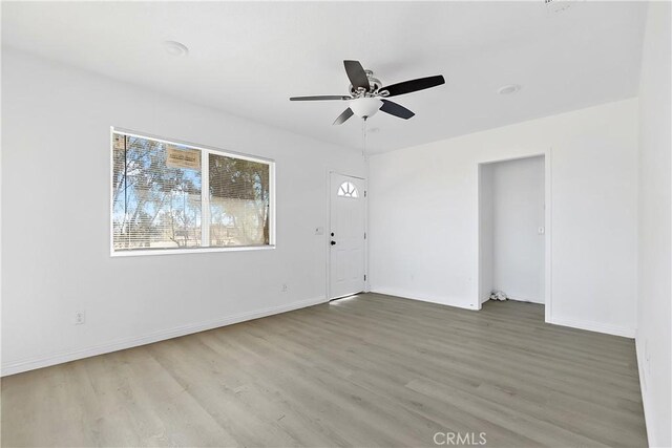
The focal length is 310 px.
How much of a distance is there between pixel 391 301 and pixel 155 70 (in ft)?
14.1

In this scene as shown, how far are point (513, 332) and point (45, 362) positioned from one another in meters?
4.59

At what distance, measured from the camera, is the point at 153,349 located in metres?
3.06

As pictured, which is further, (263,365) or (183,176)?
(183,176)

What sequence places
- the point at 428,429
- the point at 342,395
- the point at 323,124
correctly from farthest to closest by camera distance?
the point at 323,124 → the point at 342,395 → the point at 428,429

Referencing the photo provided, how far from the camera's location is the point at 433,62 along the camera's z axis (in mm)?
2641

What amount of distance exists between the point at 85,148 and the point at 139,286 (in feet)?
4.62

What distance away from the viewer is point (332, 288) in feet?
16.9

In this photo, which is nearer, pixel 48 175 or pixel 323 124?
pixel 48 175

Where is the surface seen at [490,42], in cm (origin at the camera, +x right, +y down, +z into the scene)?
(118, -138, 237)

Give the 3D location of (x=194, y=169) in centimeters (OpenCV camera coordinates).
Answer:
(-167, -65, 368)

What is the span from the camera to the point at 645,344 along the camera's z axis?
6.95 feet

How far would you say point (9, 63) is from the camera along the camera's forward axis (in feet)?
8.25

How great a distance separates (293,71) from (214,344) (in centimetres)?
279

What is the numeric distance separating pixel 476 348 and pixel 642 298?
54.1 inches

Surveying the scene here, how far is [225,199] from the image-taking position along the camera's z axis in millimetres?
3965

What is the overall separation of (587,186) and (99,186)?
5228 millimetres

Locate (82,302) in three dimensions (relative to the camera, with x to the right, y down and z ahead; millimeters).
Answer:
(-2316, 719, 2842)

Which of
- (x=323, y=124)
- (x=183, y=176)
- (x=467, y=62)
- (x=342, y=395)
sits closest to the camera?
(x=342, y=395)

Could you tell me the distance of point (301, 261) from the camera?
470 cm

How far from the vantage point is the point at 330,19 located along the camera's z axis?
2.13 m

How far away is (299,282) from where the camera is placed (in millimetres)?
4672

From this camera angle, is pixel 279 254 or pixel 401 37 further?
pixel 279 254
